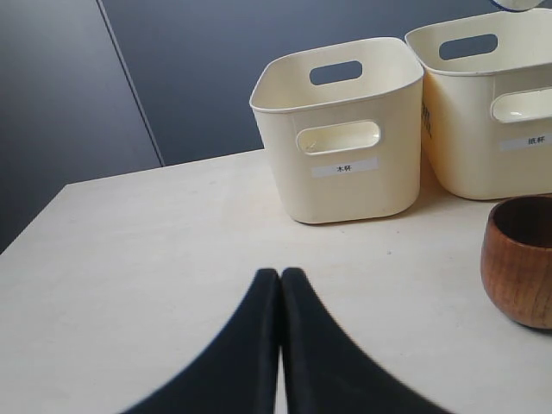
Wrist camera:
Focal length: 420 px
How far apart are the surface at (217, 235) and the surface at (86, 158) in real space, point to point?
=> 70.3 centimeters
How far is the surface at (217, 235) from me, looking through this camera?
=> 53.2 centimeters
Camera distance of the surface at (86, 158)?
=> 108.9 centimeters
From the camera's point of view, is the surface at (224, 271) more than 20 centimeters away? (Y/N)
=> Y
